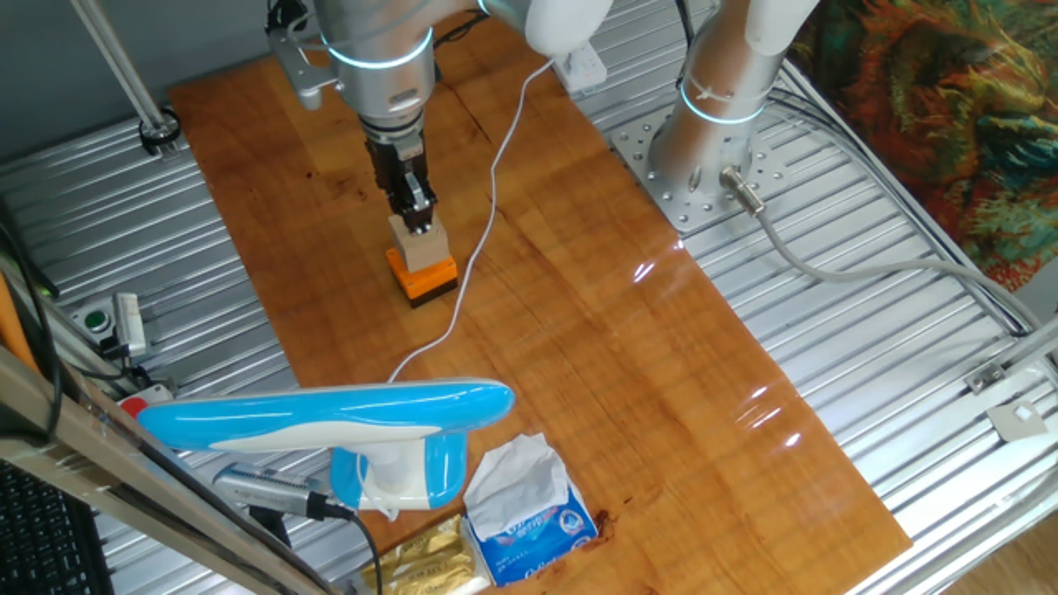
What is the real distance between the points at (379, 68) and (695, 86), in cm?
53.4
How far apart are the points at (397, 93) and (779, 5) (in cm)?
47.3
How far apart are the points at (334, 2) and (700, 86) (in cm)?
58.7
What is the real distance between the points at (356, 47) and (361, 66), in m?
0.04
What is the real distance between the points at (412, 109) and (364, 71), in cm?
6.5
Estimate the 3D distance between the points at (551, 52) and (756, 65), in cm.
43.9
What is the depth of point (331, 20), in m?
0.64
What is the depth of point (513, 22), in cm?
64.5
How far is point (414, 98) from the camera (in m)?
0.73
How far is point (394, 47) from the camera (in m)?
0.67
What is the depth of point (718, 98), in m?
1.05
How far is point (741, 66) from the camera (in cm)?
99.0
